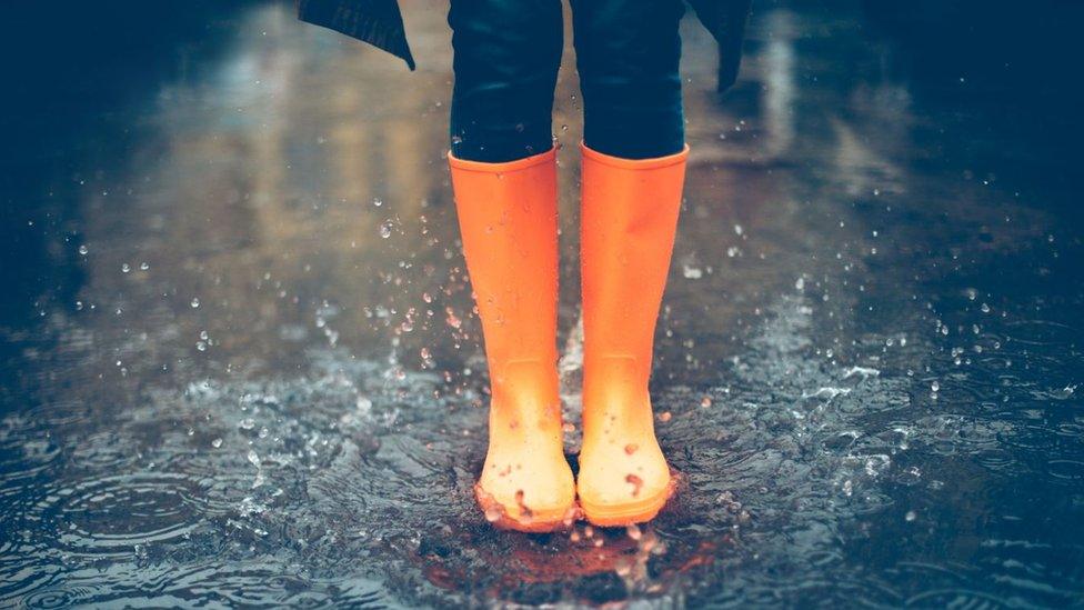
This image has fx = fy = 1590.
End to end, the pair of rubber boots spans about 0.4m.
The span of the orange rubber boot at [518, 337] along its longest direction is 0.4m.
The depth of the pair of rubber boots is 1.7m.
